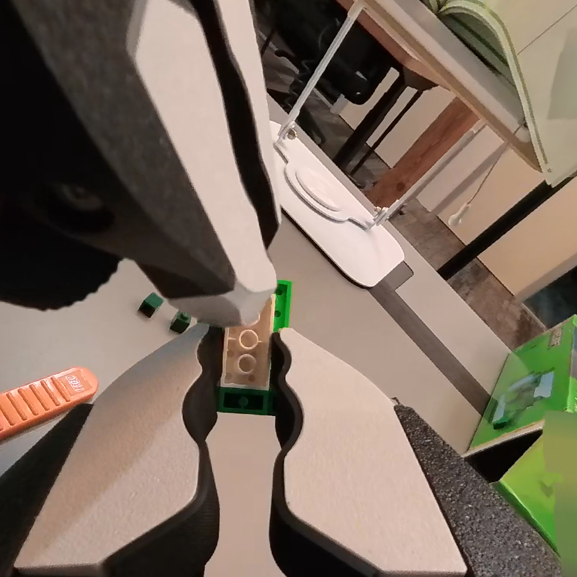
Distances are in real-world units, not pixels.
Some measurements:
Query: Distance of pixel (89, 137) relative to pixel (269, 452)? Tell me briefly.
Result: Looks like 200 millimeters.
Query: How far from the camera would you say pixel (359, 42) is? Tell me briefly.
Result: Close to 1756 millimeters.
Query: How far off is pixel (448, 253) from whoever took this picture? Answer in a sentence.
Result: Pixel (448, 253) sits about 3320 millimeters away.
